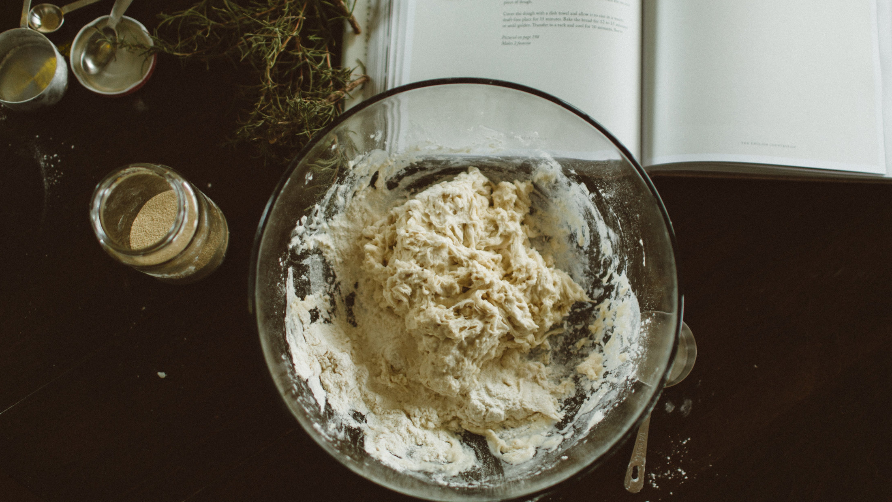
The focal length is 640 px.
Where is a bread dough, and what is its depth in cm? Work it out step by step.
Position in the image: (437, 322)
Opposite edges: (382, 183), (473, 462)
Apparent span = sqrt((473 - 382)**2 + (462 - 183)**2) = 293 px
Real span ~ 18.4 cm
Depth = focal length * real span / apparent span = 640 * 18.4 / 293 = 40.2 cm
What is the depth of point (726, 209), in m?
0.439
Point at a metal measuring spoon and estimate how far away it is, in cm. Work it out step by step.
Position in the image: (643, 434)
Opposite edges: (627, 489), (690, 329)
Apparent span = sqrt((690 - 627)**2 + (489 - 329)**2) = 172 px
Real span ~ 11.3 cm
Depth = focal length * real span / apparent span = 640 * 11.3 / 172 = 42.0 cm
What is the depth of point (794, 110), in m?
0.425
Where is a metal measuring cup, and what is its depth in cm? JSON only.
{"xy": [24, 53], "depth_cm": 43.6}
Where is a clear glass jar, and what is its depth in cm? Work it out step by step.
Position in the image: (155, 224)
Opposite edges: (94, 189), (223, 260)
Apparent span = sqrt((223 - 94)**2 + (260 - 189)**2) = 147 px
Real span ~ 9.2 cm
Depth = focal length * real span / apparent span = 640 * 9.2 / 147 = 40.1 cm
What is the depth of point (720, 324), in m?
0.433
